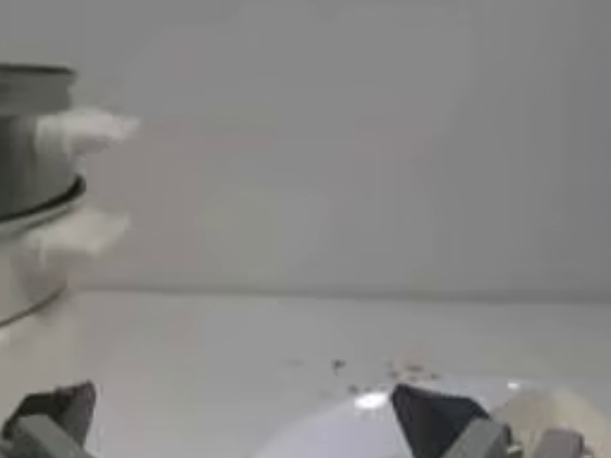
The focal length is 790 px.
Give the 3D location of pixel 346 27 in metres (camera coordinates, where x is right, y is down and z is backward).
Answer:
(0.031, -0.165, -0.651)

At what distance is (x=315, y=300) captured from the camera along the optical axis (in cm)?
73.1

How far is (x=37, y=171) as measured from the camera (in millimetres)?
390

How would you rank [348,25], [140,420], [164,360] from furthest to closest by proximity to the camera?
1. [348,25]
2. [164,360]
3. [140,420]

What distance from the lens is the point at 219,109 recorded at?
66.5cm

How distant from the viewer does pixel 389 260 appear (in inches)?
27.63

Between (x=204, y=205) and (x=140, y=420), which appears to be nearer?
(x=140, y=420)

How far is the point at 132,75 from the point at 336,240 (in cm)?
22.8

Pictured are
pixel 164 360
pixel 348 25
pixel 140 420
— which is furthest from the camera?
pixel 348 25

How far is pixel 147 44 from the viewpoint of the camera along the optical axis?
65.7cm

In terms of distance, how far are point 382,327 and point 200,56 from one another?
0.274 m

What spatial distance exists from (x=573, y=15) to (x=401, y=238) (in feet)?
0.742

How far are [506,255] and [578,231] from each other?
0.061 meters

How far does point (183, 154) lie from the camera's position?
2.213ft

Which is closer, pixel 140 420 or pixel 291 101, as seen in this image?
pixel 140 420

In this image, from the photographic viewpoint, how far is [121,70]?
0.661 m

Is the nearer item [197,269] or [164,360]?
[164,360]

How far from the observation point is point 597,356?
0.632 meters

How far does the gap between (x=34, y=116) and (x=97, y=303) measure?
0.359 metres

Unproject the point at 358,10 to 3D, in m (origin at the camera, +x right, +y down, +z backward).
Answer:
(0.041, -0.178, -0.648)

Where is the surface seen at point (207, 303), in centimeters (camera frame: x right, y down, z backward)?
(-9.2, 6.8, -71.6)

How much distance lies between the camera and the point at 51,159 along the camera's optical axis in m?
0.403

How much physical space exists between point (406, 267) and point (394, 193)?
0.222 ft
